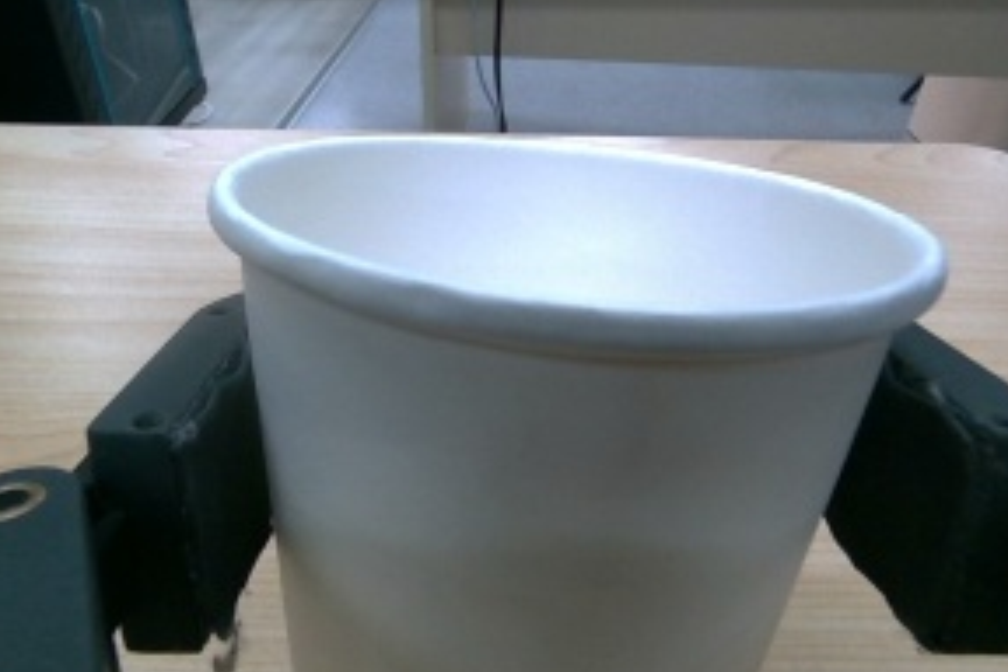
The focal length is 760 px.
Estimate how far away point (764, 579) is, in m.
0.07
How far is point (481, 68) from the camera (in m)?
1.46
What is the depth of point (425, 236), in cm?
10.8
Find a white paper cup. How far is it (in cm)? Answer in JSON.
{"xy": [575, 327], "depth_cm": 5.2}
